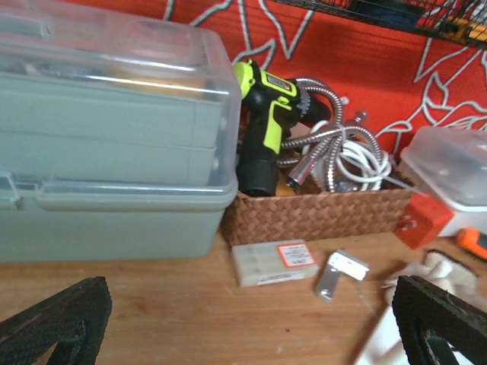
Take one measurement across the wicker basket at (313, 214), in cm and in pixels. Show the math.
True size ≈ 7.6 cm
Opposite edges: (314, 183), (318, 238)
Size in the image = sqrt((318 - 314)^2 + (238 - 183)^2) = 55 px
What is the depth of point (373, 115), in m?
0.539
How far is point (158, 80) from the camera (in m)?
0.220
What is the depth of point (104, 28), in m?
0.276
